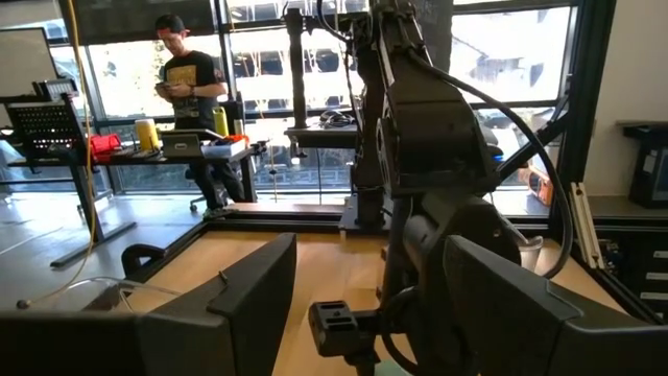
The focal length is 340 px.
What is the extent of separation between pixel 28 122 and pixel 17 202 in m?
2.273

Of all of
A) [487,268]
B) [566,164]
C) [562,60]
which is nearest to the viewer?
[487,268]

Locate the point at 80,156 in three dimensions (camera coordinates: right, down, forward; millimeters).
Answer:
(-1601, -216, 2089)

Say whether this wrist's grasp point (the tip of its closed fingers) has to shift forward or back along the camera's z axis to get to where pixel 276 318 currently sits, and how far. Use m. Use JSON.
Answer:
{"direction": "back", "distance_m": 0.026}

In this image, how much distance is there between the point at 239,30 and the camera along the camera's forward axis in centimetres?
321.8

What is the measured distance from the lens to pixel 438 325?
21.3cm

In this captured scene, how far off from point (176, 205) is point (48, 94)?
1.827 m

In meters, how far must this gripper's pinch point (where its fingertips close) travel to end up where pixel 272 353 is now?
0.043

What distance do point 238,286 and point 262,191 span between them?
3120 mm

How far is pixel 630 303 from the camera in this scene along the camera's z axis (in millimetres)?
463

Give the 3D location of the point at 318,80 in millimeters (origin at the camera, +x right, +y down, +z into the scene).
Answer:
(-165, -1001, 3078)

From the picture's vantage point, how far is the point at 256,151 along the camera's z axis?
242.1cm

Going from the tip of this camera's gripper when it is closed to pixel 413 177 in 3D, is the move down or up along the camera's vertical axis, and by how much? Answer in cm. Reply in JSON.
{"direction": "up", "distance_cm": 3.0}

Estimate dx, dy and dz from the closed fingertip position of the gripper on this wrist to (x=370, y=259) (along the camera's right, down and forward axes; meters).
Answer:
(0.051, 0.107, 0.512)

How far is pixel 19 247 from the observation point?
9.172ft

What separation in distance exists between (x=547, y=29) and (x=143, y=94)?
396.9 centimetres

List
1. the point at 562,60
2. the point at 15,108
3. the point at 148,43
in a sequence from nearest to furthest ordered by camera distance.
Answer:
1. the point at 15,108
2. the point at 562,60
3. the point at 148,43

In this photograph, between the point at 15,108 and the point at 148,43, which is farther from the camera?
the point at 148,43

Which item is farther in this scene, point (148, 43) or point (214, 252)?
point (148, 43)

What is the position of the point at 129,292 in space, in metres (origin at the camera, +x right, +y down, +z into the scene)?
(-0.334, 0.165, 0.540)

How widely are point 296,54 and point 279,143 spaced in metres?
1.894

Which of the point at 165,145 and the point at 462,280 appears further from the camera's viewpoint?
the point at 165,145

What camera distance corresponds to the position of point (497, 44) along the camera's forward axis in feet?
10.006

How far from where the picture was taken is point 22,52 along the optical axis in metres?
2.971

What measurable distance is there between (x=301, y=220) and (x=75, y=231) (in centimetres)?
325.7

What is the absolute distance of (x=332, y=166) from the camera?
9.938ft

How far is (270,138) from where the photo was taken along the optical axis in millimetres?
2783
